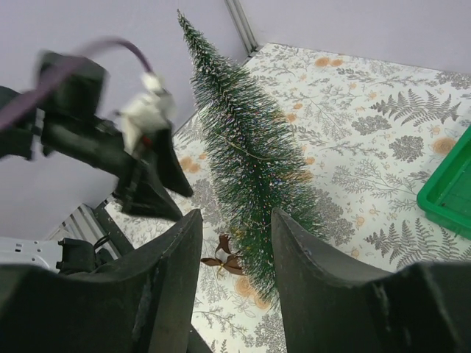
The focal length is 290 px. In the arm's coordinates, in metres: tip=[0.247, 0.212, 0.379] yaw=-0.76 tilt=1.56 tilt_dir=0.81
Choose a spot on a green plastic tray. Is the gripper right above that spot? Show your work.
Green plastic tray: at (444, 198)
Going straight down, the gripper lands at: (336, 342)
Error right in the image ≈ 0.210 m
Error up in the image ≈ 0.184 m
Image right, in the arm's axes = (cos(yaw), sin(yaw)) = (cos(-0.76), sin(-0.76)) = (0.725, -0.689)
Image up, in the arm's axes = (-sin(yaw), cos(yaw)) = (0.689, 0.725)
Move = error right × image right + error up × image up = 0.210 × (0.725, -0.689) + 0.184 × (0.689, 0.725) = (0.279, -0.011) m
Target = tip + move = (0.247, 0.212) + (0.279, -0.011) = (0.526, 0.201) m
Distance to move = √(0.279² + (-0.011)²) = 0.279 m
Lined up (within 0.02 m)? 0.279 ≥ 0.02, so no
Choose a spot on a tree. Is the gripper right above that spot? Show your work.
Tree: at (259, 173)
Going straight down, the gripper lands at: (336, 342)
Error right in the image ≈ -0.014 m
Error up in the image ≈ 0.106 m
Image right, in the arm's axes = (cos(yaw), sin(yaw)) = (cos(-0.76), sin(-0.76)) = (0.725, -0.689)
Image up, in the arm's axes = (-sin(yaw), cos(yaw)) = (0.689, 0.725)
Move = error right × image right + error up × image up = -0.014 × (0.725, -0.689) + 0.106 × (0.689, 0.725) = (0.063, 0.086) m
Target = tip + move = (0.247, 0.212) + (0.063, 0.086) = (0.310, 0.298) m
Distance to move = √(0.063² + 0.086²) = 0.107 m
Lined up (within 0.02 m)? 0.107 ≥ 0.02, so no
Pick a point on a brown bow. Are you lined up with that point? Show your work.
Brown bow: at (231, 265)
Going straight down, the gripper lands at: (336, 342)
Error right in the image ≈ -0.156 m
Error up in the image ≈ 0.133 m
Image right, in the arm's axes = (cos(yaw), sin(yaw)) = (cos(-0.76), sin(-0.76)) = (0.725, -0.689)
Image up, in the arm's axes = (-sin(yaw), cos(yaw)) = (0.689, 0.725)
Move = error right × image right + error up × image up = -0.156 × (0.725, -0.689) + 0.133 × (0.689, 0.725) = (-0.021, 0.204) m
Target = tip + move = (0.247, 0.212) + (-0.021, 0.204) = (0.226, 0.416) m
Distance to move = √((-0.021)² + 0.204²) = 0.205 m
Lined up (within 0.02 m)? 0.205 ≥ 0.02, so no
